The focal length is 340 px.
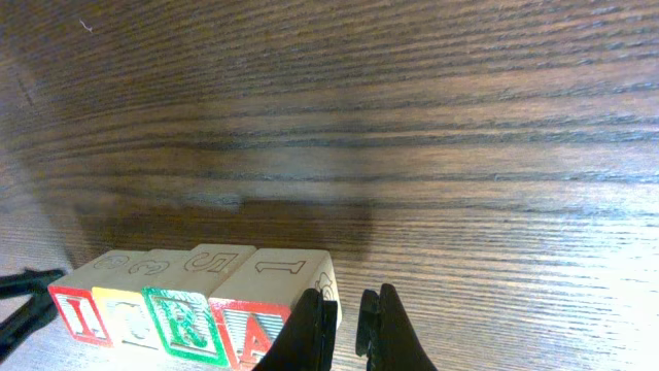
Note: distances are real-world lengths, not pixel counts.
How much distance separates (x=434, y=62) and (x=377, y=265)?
6.5cm

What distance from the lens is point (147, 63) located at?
0.390 feet

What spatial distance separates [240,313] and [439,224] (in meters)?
0.065

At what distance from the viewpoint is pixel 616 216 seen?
8.2cm

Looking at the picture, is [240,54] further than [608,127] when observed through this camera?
Yes

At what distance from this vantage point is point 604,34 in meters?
0.071

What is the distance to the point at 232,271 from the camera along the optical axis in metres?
0.116

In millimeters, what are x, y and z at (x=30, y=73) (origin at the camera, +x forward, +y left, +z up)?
(144, 129, 48)

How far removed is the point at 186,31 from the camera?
0.109 metres

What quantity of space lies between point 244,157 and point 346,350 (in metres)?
0.084

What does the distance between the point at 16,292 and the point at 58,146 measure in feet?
0.246

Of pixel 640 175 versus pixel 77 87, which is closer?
pixel 640 175

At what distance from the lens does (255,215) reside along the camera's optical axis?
12.4 centimetres

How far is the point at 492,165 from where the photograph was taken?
8.8 cm

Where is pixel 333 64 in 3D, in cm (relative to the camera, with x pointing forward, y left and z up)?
(9.5, -0.2, 3.4)

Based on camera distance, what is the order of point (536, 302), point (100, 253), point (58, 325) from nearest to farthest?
point (536, 302), point (100, 253), point (58, 325)

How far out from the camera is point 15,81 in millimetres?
150

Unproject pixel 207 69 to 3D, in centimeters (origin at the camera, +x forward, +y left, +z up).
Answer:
(11.1, 4.0, 3.8)

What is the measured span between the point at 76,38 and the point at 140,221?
0.077m

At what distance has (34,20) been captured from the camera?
0.434 feet

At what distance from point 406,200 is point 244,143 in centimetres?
5.7

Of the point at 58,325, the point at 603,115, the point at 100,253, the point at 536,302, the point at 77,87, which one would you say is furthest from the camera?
the point at 58,325

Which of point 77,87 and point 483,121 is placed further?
point 77,87
